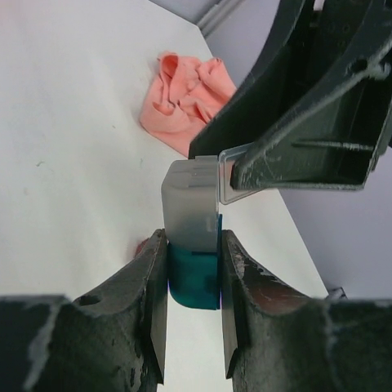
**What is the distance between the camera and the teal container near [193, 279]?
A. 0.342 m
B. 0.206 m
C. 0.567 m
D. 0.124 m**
D.

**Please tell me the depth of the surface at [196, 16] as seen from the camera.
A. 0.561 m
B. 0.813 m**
B.

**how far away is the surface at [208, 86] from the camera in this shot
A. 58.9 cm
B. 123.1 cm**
A.

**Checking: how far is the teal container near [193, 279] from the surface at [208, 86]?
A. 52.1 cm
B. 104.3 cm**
A.

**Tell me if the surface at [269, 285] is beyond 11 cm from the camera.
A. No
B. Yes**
A.

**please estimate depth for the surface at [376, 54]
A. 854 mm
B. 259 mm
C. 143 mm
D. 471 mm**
C.

